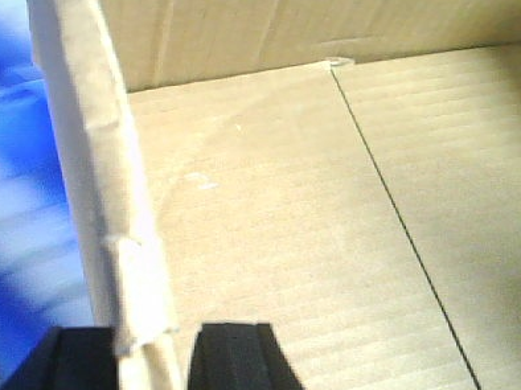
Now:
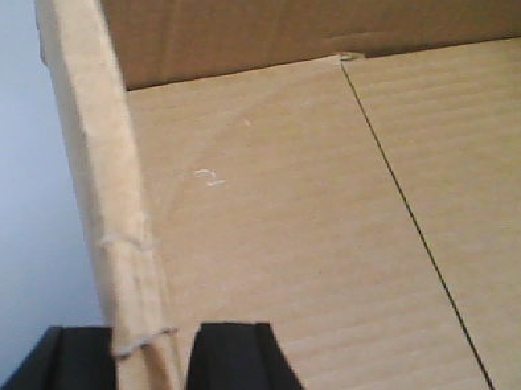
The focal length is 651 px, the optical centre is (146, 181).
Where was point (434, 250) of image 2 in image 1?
[424, 254]
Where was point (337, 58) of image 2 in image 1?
[327, 64]
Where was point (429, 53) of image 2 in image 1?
[418, 59]
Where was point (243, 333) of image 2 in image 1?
on the gripper
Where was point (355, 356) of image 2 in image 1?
[346, 359]
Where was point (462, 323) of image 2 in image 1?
[451, 326]
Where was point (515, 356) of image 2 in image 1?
[503, 359]
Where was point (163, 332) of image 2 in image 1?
moved
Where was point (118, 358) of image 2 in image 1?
moved
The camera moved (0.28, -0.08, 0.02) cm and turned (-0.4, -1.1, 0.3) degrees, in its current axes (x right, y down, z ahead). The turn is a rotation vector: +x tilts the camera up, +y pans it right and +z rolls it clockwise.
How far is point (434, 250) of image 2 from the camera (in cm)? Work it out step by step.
Match in image 1: (424, 254)
Lens distortion: small
Without the rotation = (424, 254) rotated by (0.4, 1.1, -0.3) degrees = (439, 248)
Disparity in x = 439 - 434 = 5 px, too small to triangulate
Depth ≈ 31.1 cm
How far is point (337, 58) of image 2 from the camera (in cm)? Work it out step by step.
Match in image 1: (327, 64)
Lens distortion: small
Without the rotation = (327, 64) rotated by (0.4, 1.1, -0.3) degrees = (340, 58)
Disparity in x = 340 - 337 = 3 px, too small to triangulate
Depth ≈ 35.9 cm
